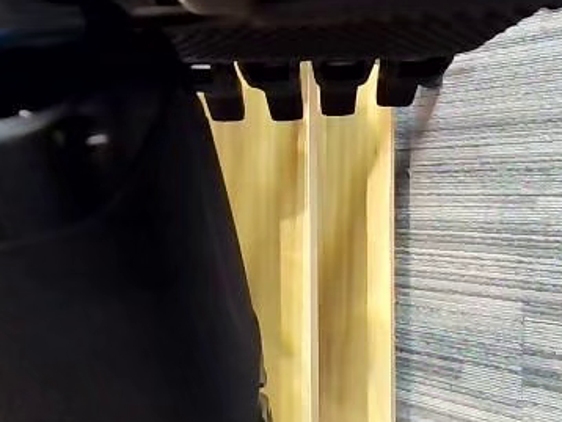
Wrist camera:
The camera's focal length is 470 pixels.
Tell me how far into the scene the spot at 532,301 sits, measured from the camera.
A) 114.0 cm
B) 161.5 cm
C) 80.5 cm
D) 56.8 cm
D)
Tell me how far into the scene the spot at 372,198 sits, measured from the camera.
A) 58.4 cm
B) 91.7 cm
A)
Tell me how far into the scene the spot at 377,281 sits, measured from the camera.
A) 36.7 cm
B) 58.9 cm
B)
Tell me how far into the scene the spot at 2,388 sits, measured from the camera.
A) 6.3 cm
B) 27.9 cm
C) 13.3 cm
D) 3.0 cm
A)
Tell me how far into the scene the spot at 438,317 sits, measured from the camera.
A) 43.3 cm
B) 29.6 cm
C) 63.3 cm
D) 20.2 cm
C)
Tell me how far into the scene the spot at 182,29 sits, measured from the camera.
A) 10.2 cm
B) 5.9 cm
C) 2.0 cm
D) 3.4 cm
B)
